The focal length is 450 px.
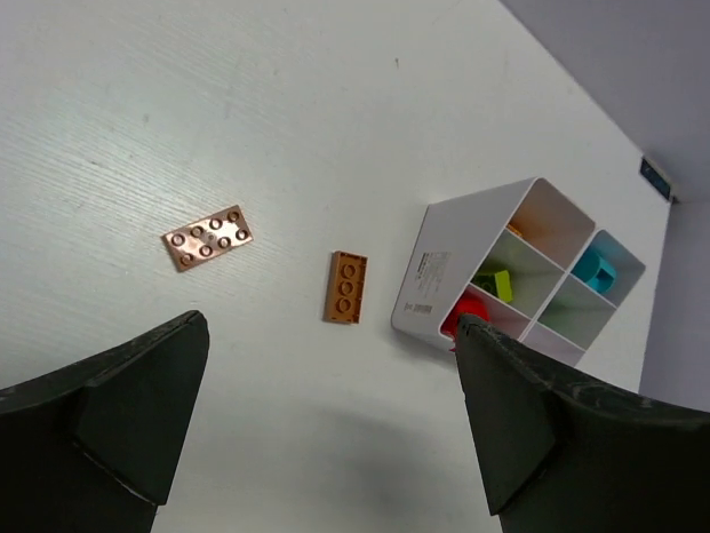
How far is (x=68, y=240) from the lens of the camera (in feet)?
1.009

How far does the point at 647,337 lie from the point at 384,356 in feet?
1.715

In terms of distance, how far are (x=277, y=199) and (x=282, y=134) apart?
0.192ft

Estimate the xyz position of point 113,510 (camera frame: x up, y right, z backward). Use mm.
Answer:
(-50, -49, -89)

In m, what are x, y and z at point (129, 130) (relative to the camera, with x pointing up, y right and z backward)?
(0.101, -0.168, -0.331)

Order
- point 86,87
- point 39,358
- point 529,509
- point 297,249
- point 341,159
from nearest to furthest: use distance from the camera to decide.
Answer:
point 529,509, point 39,358, point 86,87, point 297,249, point 341,159

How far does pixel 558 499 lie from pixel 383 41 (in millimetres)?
467

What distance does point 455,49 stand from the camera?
1.680 feet

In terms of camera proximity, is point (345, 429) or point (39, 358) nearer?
point (39, 358)

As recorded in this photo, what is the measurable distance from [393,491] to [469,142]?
1.272ft

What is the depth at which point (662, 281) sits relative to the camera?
0.795 meters

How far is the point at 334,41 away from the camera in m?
0.428

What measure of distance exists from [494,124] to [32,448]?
561 millimetres

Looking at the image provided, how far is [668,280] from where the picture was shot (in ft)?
2.588

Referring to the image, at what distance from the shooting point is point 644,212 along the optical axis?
0.729 meters

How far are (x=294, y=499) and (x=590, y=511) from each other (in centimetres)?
37.3

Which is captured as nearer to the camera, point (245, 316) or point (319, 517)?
point (245, 316)

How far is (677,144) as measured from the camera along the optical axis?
69.3cm

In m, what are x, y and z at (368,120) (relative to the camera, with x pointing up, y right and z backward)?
(0.144, 0.013, -0.446)

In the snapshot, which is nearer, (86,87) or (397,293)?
(86,87)

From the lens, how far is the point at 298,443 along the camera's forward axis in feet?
1.299

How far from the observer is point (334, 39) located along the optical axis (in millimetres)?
428

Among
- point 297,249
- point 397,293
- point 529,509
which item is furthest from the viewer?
point 397,293
